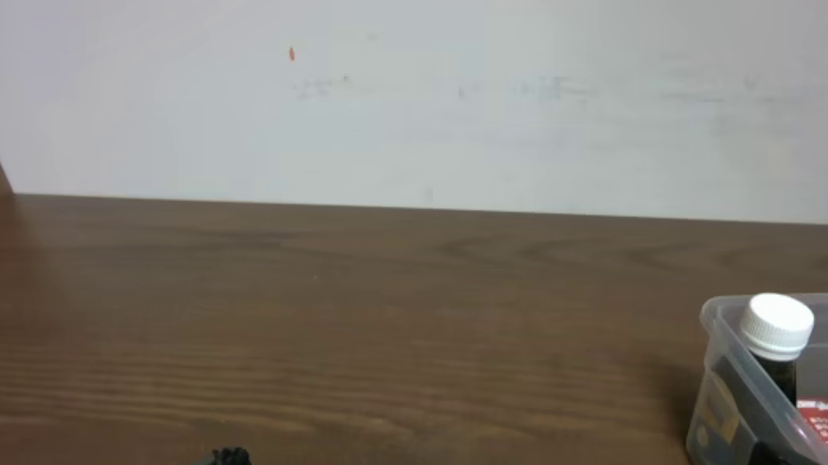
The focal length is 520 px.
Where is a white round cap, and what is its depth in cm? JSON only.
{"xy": [776, 327], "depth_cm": 24.0}
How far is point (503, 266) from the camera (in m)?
0.507
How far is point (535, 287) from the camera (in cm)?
47.7
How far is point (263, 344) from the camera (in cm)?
38.7
